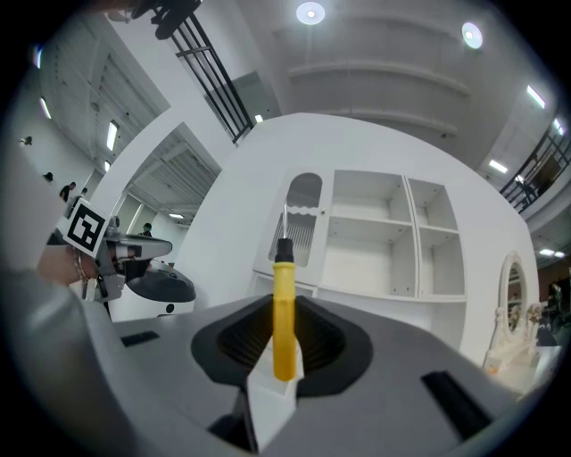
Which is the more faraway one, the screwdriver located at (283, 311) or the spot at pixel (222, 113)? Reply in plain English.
Of the screwdriver located at (283, 311) and the spot at pixel (222, 113), the more distant from the viewpoint is the spot at pixel (222, 113).
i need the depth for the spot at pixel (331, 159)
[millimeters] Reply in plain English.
The z-distance from the camera to the spot at pixel (331, 159) is 1116 mm.
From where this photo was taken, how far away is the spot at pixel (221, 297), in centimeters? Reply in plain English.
The distance between the lens and the spot at pixel (221, 297) is 84.1 cm.
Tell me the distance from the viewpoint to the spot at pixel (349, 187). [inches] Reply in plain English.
The spot at pixel (349, 187) sits 32.0 in from the camera.
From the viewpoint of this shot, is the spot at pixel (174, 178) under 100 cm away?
no
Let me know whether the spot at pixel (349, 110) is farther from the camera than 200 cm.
yes
